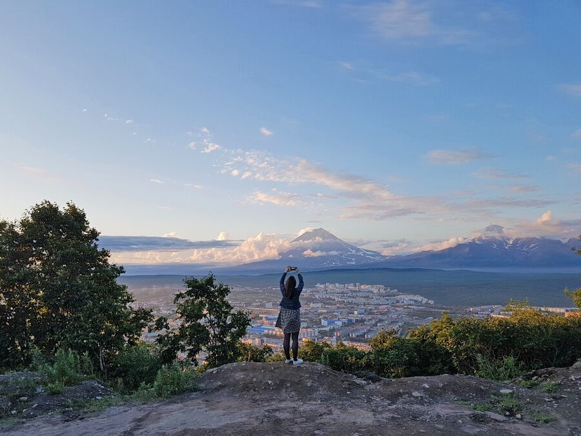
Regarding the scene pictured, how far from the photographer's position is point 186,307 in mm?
13789

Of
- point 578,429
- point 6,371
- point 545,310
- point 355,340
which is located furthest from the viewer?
point 355,340

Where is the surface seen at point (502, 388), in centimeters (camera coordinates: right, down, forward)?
(548, 440, 831)

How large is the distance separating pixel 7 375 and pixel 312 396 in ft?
27.3

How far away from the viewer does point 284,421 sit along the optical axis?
246 inches

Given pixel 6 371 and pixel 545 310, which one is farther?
pixel 545 310

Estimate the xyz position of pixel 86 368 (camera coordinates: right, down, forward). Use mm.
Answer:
(-6896, 5093, 10891)

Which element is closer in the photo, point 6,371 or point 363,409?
point 363,409

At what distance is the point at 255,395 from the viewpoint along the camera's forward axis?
8.24 metres

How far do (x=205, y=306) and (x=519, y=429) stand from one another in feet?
38.3

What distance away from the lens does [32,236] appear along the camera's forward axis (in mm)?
15070

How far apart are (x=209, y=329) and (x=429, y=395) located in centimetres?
931

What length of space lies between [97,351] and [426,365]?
13.1 meters

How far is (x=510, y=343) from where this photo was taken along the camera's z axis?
11414 millimetres

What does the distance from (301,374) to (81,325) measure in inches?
360

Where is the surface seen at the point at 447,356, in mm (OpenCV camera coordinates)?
(6174, 5451, 12633)

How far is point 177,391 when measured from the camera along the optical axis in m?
8.60

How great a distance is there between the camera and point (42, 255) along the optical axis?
15047 millimetres

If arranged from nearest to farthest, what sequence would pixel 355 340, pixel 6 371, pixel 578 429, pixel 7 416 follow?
pixel 578 429
pixel 7 416
pixel 6 371
pixel 355 340

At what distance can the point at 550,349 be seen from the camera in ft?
36.6

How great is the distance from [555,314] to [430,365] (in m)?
5.67

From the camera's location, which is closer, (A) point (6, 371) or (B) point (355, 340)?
(A) point (6, 371)

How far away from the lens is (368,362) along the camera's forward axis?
12750mm
